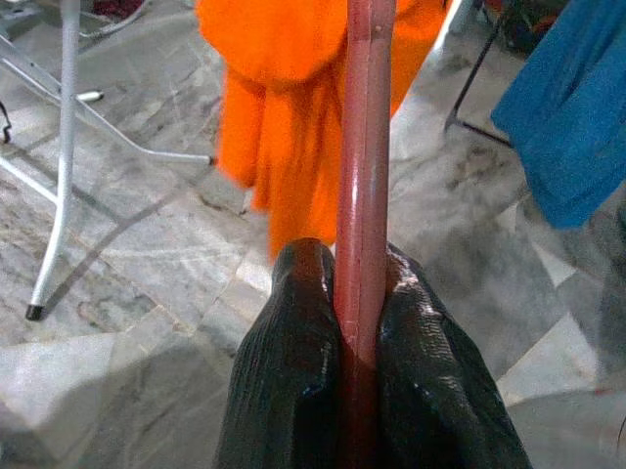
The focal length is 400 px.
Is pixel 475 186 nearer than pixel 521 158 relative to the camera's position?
No

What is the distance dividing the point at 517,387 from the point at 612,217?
2.342 ft

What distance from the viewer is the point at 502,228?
1.136 meters

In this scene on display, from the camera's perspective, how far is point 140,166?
1.100 metres

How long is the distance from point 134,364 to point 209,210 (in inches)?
16.26

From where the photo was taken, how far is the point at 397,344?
60mm

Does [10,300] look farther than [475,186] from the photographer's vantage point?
No

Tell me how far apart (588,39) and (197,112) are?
104.0 centimetres

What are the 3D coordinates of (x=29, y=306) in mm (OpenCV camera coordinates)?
(-586, 146, 806)

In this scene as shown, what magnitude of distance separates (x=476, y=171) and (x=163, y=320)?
1016 mm

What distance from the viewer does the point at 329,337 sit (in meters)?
0.060

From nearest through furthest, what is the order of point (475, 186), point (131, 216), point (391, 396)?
point (391, 396) < point (131, 216) < point (475, 186)

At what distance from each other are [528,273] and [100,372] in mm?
1033

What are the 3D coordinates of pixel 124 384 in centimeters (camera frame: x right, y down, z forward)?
(-37.4, 29.1, 76.8)

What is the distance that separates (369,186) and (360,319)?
0.97 inches

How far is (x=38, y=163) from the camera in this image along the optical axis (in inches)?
41.85

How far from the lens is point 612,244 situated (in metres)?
1.155

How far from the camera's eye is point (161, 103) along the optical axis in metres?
1.270

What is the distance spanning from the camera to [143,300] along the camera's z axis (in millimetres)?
865

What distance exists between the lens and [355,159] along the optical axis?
7.7 centimetres

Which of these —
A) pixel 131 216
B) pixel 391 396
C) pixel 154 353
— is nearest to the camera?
pixel 391 396

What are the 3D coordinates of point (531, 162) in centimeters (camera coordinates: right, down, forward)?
(53.3, -17.9, 99.0)
